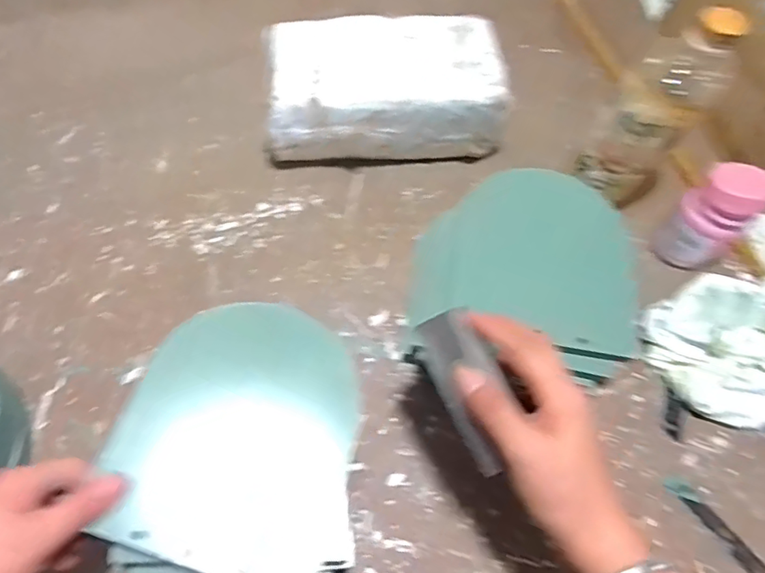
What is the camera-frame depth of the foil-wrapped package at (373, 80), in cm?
54.5
